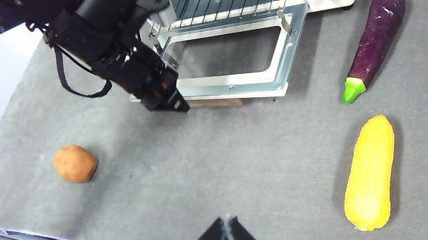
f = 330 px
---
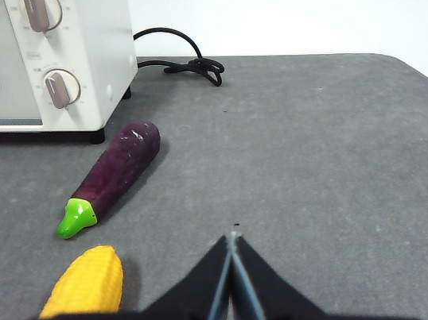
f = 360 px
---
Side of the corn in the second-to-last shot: right.
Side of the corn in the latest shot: left.
